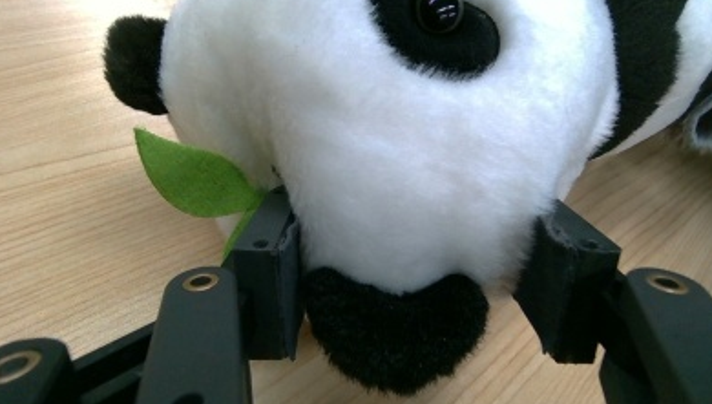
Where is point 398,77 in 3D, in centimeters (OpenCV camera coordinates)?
(0.7, -2.1, 6.7)

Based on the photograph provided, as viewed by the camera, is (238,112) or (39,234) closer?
(238,112)

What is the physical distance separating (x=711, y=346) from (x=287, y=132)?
72 millimetres

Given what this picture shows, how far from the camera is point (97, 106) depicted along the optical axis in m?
0.17

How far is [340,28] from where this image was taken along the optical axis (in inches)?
3.00

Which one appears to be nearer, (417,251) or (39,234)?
(417,251)

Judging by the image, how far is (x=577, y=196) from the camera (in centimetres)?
20.0

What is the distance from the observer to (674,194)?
0.22 meters

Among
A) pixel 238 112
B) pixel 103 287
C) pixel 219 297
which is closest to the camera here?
pixel 219 297

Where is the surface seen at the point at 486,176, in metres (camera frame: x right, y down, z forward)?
(0.023, -0.005, 0.070)

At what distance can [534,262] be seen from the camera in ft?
0.25

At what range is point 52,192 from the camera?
144 mm

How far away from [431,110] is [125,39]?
8.4cm

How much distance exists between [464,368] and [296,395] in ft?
0.19

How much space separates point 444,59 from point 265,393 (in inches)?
4.17

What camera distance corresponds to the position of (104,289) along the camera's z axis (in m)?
0.13

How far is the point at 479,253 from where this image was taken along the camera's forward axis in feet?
0.24

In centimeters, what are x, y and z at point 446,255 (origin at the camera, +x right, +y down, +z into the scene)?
(1.7, 1.0, 7.5)

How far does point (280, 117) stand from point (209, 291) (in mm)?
34

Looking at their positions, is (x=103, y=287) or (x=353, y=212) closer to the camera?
(x=353, y=212)

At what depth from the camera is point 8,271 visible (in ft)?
0.41

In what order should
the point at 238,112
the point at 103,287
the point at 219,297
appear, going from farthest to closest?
the point at 103,287
the point at 238,112
the point at 219,297

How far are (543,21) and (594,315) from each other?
5.4 centimetres
